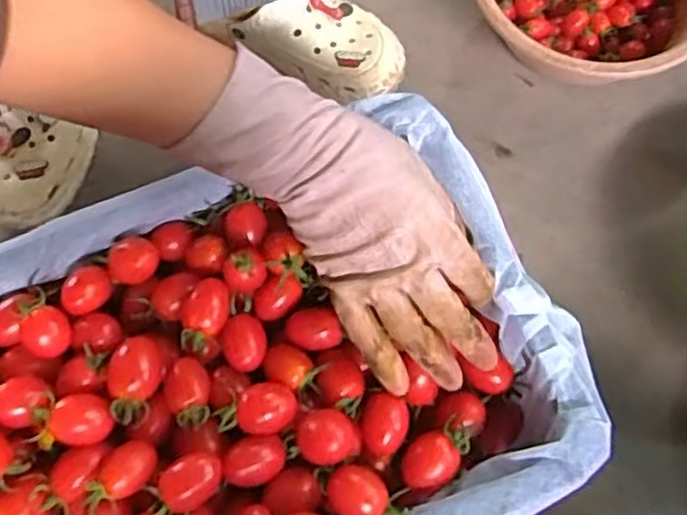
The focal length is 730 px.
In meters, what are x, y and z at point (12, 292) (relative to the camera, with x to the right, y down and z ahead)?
(-0.195, 0.018, 0.454)

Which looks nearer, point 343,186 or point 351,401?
point 343,186

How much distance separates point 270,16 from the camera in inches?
28.53

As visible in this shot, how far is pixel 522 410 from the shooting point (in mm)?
451

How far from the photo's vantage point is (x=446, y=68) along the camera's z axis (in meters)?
0.81

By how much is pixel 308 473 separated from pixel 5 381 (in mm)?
173

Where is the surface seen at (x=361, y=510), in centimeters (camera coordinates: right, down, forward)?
(1.0, 12.7, 40.0)

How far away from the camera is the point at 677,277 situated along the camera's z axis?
70.3 centimetres

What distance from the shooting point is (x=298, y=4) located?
2.406 ft

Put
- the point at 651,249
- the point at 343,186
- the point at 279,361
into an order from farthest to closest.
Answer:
the point at 651,249, the point at 279,361, the point at 343,186

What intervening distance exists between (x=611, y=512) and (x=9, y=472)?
1.593ft

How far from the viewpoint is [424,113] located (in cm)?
45.8

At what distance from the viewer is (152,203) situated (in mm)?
453

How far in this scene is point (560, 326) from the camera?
437 mm

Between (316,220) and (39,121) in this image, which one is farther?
(39,121)

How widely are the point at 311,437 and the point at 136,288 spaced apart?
0.14 metres

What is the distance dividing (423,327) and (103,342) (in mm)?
182

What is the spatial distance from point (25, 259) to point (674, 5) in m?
0.68

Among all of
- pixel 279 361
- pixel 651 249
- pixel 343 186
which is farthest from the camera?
pixel 651 249

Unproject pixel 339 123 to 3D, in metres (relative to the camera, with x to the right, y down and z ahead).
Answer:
(-0.002, -0.074, 0.389)

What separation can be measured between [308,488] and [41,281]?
19.8 cm

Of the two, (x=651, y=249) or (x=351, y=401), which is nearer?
(x=351, y=401)

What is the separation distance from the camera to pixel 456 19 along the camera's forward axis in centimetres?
81.7
